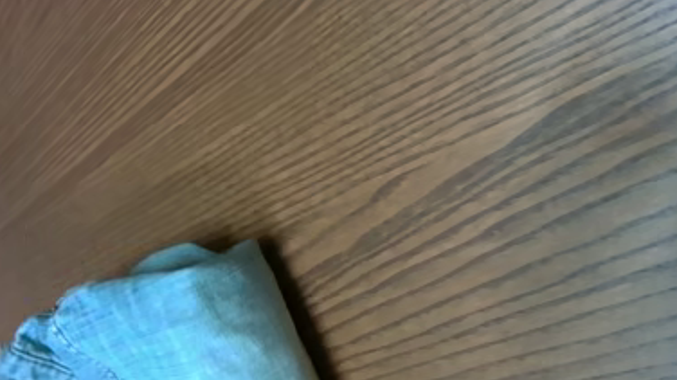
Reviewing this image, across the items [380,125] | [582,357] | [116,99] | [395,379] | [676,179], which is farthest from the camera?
[116,99]

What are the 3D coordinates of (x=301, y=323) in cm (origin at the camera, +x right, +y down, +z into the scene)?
(-1.9, 7.1, 31.6)

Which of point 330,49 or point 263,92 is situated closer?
point 330,49

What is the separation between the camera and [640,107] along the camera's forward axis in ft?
0.606

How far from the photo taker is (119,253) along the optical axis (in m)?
0.404

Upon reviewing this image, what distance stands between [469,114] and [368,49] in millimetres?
52

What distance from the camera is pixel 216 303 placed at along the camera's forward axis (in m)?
0.290

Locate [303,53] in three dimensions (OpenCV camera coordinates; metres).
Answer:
(-0.014, -0.061, 0.267)

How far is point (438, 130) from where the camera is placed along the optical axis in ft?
0.769

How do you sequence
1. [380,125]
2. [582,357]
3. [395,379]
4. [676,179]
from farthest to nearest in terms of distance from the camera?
1. [395,379]
2. [380,125]
3. [582,357]
4. [676,179]

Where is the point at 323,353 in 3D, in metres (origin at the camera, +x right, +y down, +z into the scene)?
(-0.007, 0.087, 0.312)

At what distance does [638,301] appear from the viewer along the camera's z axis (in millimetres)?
200

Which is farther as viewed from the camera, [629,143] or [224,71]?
[224,71]

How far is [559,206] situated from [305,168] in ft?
0.405

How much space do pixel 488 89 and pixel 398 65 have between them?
1.59 inches

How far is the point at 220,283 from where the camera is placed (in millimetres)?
291

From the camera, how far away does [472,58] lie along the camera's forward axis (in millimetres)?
218

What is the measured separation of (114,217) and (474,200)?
0.840ft

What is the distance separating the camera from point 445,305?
25.4 cm

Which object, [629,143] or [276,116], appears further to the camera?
[276,116]

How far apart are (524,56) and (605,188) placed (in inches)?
2.19

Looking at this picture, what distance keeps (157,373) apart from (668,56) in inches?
10.70

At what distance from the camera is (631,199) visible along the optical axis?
19.3 cm
